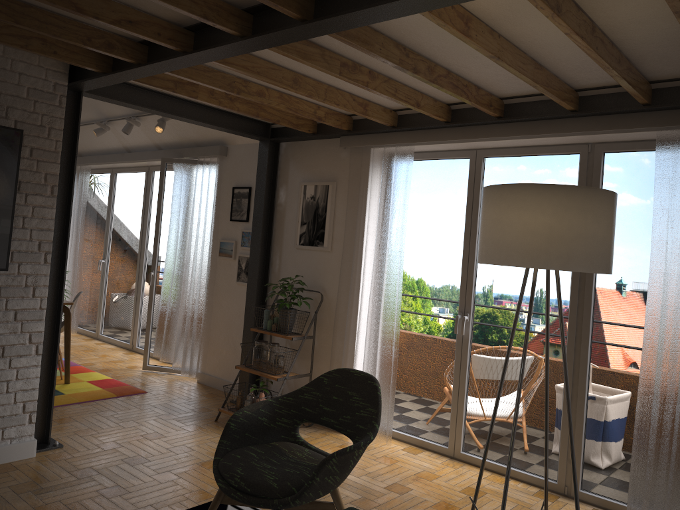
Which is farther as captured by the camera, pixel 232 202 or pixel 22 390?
pixel 232 202

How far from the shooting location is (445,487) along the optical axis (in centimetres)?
372

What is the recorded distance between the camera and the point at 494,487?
3.77 meters

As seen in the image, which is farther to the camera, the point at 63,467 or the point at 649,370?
the point at 63,467

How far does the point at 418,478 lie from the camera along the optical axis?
382 cm

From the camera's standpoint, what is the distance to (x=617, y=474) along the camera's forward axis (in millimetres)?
3549

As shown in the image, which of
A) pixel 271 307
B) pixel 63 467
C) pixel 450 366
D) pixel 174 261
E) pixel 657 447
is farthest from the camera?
pixel 174 261

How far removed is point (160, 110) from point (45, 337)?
1777 millimetres

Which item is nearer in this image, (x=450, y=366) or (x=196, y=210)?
(x=450, y=366)

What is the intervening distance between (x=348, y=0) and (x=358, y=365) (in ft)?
9.53

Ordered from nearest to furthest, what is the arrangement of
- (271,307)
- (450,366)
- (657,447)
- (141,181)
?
(657,447) < (450,366) < (271,307) < (141,181)

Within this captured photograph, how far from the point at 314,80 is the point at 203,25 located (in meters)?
0.97

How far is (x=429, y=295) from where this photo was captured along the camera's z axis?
4486 mm

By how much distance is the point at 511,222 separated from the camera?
6.46 ft

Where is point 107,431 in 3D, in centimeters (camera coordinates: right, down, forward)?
(-166, 145, 422)

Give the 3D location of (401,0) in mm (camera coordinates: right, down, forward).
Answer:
(219, -817, 2100)

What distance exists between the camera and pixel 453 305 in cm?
435

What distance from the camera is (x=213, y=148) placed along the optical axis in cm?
585

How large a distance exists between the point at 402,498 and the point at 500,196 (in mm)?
2265

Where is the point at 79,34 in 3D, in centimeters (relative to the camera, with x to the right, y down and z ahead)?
(-132, -99, 299)

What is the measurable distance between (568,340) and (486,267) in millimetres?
740

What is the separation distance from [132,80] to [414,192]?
2218 mm

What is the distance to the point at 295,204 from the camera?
17.0 feet
